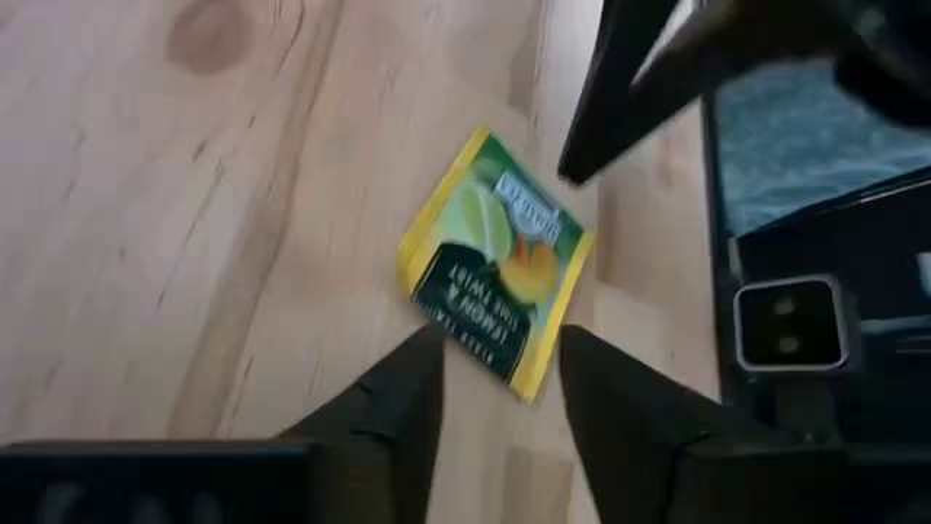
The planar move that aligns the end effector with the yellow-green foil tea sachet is 0.1 centimetres left and 0.7 centimetres up.
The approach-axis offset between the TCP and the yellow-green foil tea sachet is 5.4 centimetres.
